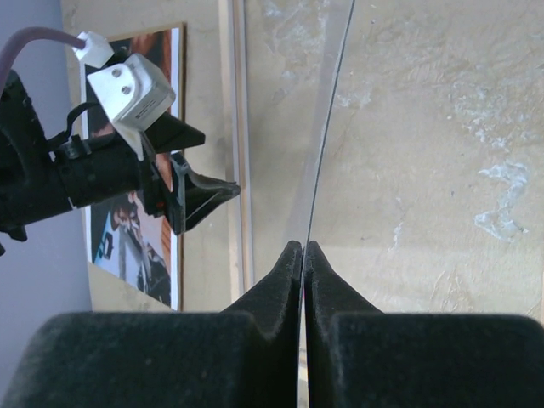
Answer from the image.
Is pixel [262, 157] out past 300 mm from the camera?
Yes

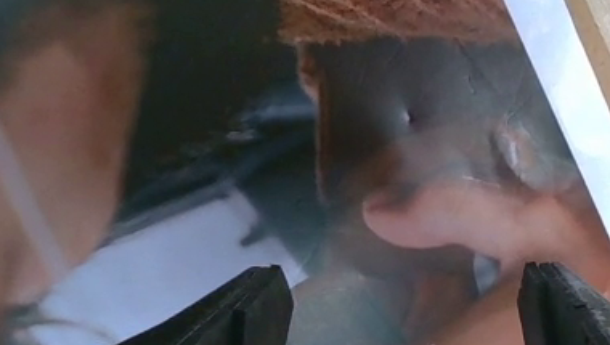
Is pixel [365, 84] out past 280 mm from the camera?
No

